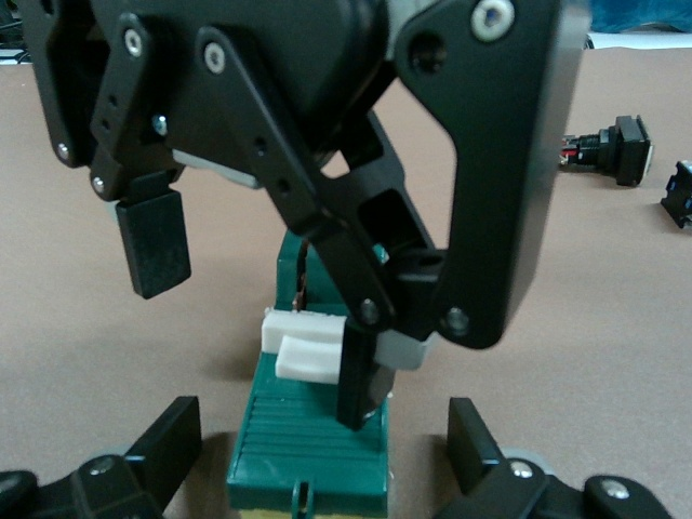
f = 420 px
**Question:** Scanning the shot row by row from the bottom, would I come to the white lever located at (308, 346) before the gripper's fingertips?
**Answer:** No.

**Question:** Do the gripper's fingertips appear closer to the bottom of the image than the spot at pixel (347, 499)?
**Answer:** No.

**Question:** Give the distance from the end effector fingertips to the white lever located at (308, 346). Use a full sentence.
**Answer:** The gap from the gripper tips to the white lever located at (308, 346) is around 5.6 centimeters.

